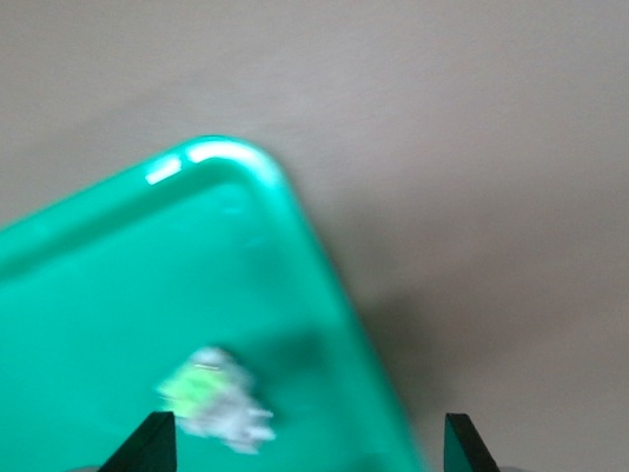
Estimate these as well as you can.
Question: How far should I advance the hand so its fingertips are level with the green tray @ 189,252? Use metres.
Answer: 0.104 metres

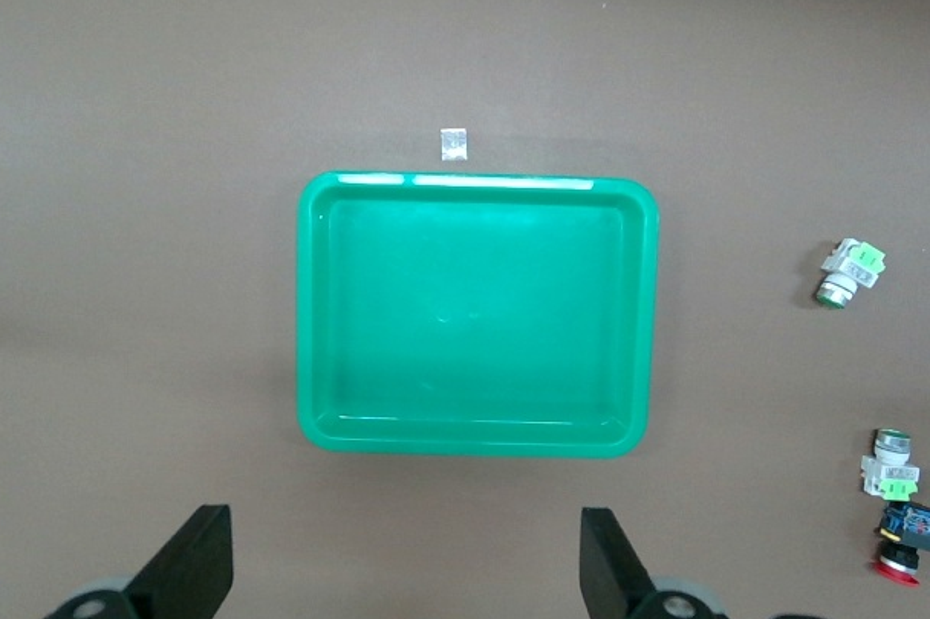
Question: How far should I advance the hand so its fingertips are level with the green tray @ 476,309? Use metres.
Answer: 0.423 metres

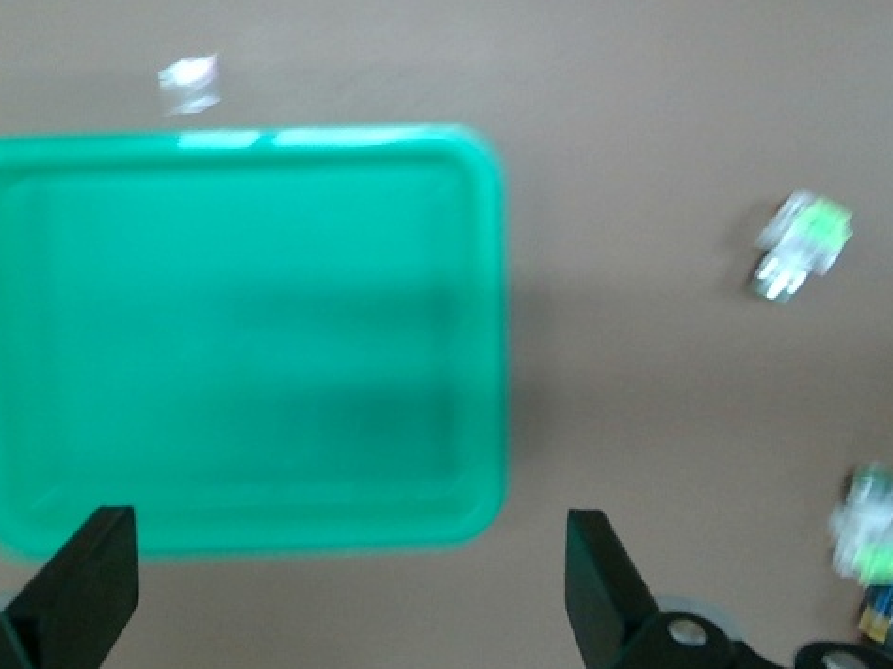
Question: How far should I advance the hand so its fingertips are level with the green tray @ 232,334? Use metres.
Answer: 0.312 metres

